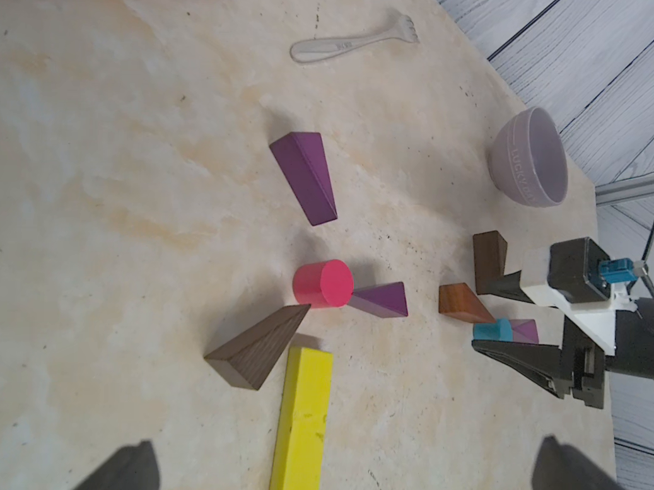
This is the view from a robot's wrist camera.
Operator: The fork near (317,49) is the target. How far do I shift sideways and vertically to align? Measure in cm. Round it.
Robot: Shift it 1 cm left and 5 cm up.
Operator: L/R offset to the lilac bowl near (528,162) from the tips? Measure in cm. Round it.
Robot: It's 22 cm right.
Operator: what's the forward distance to the yellow bar near (309,364) from the fingertips along the gripper's pointing direction
Measure in cm. Round it.
Robot: 14 cm from the fingertips.
Operator: In the direction the gripper is pointing, how far off is the fork near (317,49)? Measure in cm. Round it.
Robot: Approximately 31 cm.
Operator: Is the target, the yellow bar near (309,364), left or right of where the fingers are?
Robot: Left, no doubt.
